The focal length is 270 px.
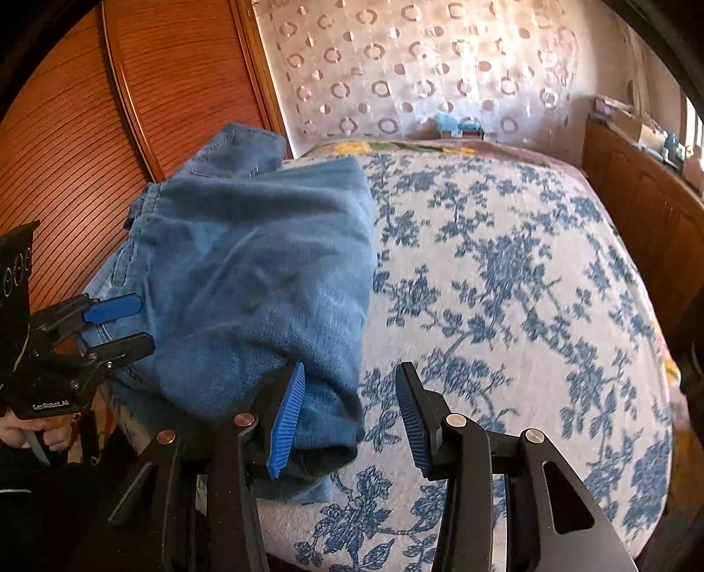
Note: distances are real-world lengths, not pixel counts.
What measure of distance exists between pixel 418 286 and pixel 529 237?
0.128 metres

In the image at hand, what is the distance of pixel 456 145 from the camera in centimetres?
116.6

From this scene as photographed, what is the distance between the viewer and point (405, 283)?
0.662 feet

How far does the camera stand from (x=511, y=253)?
202 millimetres

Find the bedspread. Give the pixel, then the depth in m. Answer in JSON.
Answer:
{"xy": [506, 286], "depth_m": 0.181}

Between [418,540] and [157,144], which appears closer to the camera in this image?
[418,540]

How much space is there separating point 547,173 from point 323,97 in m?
2.061

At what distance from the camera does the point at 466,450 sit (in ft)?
0.209

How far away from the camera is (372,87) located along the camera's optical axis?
5.126ft

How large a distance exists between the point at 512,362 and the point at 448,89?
2.065 metres

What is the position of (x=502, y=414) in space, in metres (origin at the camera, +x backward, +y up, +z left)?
(-0.123, -0.058, -0.082)

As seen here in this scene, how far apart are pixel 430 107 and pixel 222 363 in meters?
2.115

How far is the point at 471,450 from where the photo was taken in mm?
63

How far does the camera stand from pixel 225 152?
0.416m

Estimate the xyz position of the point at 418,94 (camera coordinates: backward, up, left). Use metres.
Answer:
(-1.508, 1.476, -0.499)

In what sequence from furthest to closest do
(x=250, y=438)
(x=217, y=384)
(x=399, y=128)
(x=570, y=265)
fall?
(x=399, y=128) → (x=570, y=265) → (x=217, y=384) → (x=250, y=438)

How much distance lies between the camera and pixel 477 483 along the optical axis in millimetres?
52

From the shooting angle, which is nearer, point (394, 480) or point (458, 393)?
point (394, 480)

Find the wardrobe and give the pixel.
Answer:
[88, 145]
